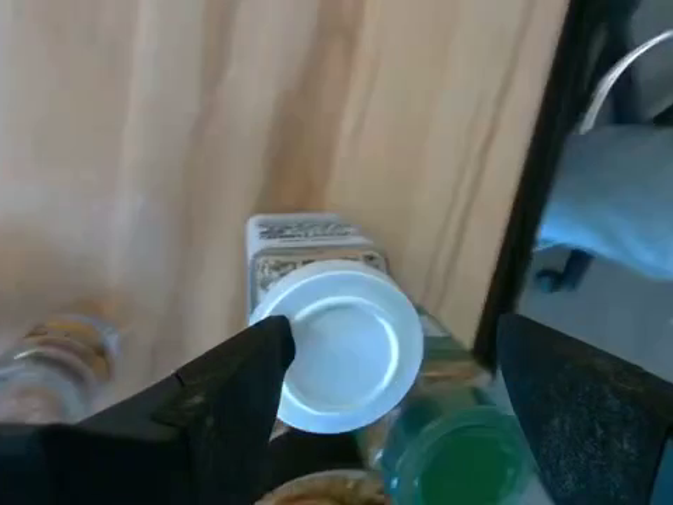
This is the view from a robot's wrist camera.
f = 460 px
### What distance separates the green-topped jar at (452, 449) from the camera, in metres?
0.130

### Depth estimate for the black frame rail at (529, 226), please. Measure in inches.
9.4

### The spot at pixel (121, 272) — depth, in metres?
0.202

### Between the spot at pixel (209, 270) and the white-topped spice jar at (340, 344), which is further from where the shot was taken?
spot at pixel (209, 270)

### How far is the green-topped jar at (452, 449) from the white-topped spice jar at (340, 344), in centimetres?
4.9

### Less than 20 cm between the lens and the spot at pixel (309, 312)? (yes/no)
Yes.

